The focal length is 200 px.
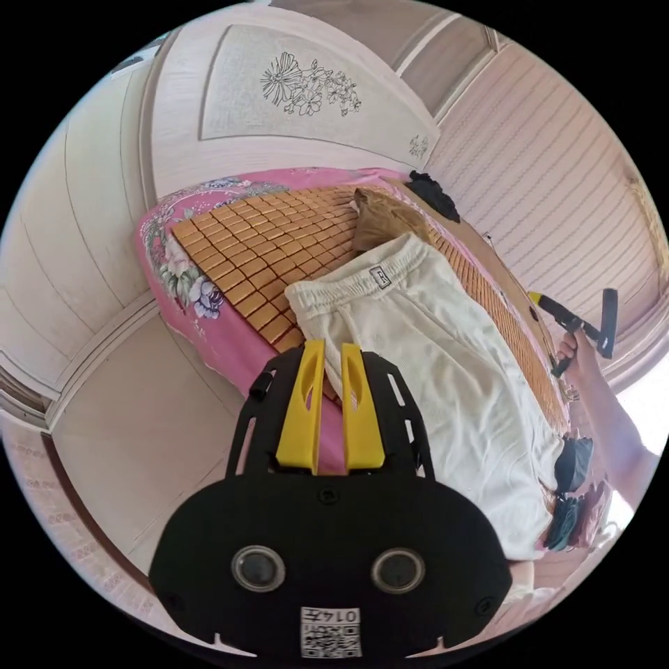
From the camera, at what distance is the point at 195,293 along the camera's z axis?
0.747 feet

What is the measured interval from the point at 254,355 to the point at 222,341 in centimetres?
5.8

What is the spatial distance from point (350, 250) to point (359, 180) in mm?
534

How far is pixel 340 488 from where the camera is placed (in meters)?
0.048

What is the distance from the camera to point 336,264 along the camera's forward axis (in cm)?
32.7

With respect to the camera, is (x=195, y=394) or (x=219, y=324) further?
(x=195, y=394)

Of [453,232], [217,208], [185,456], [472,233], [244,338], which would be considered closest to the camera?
[244,338]

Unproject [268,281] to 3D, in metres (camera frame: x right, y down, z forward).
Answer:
(-0.096, -0.085, 0.260)

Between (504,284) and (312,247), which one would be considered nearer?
(312,247)

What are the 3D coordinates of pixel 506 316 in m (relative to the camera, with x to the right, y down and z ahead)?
(0.743, -0.112, 0.659)

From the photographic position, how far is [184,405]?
0.547 metres

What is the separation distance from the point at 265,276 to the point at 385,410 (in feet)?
0.826

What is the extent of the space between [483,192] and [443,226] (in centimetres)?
102.1

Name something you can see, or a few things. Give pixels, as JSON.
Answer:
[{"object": "white pants", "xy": [431, 348]}]

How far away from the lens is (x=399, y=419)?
0.073 meters

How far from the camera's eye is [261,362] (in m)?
0.221

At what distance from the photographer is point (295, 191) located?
403 millimetres

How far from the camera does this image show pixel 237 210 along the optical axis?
0.984 ft
